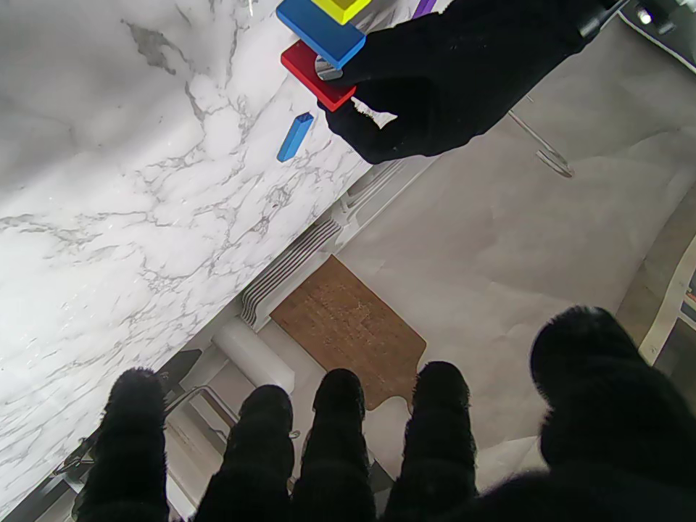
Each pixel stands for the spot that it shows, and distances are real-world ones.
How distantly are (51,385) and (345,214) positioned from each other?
0.532 meters

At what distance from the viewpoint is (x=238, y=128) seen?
25.1 cm

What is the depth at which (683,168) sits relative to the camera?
2.950 ft

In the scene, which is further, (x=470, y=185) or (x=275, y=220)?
(x=470, y=185)

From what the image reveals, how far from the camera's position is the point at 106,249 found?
23.0cm

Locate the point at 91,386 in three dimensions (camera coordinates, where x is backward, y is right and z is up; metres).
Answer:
(-0.392, -0.265, -0.130)

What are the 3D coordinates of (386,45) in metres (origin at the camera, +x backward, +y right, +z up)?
(-0.209, 0.020, 0.113)

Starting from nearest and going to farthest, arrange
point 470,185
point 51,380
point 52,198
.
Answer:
1. point 52,198
2. point 51,380
3. point 470,185

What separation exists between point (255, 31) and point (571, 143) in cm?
88.6

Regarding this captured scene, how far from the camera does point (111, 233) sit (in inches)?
8.76

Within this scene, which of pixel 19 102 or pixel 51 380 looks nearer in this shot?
pixel 19 102

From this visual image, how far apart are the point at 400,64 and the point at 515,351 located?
687mm

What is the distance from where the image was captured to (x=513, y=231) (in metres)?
0.827

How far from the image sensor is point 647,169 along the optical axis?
89.1 cm

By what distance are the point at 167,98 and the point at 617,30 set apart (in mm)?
1182

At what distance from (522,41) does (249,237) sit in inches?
12.91

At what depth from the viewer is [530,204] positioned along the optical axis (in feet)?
2.772

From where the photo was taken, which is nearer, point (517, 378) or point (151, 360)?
point (151, 360)

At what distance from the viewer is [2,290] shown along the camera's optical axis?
180 millimetres

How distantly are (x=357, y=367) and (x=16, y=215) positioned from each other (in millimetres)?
641

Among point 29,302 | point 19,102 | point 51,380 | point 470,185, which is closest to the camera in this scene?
point 19,102

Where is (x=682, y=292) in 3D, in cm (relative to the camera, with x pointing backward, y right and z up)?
(-75.3, 61.2, -5.8)

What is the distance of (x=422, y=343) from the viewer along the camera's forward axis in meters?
0.768
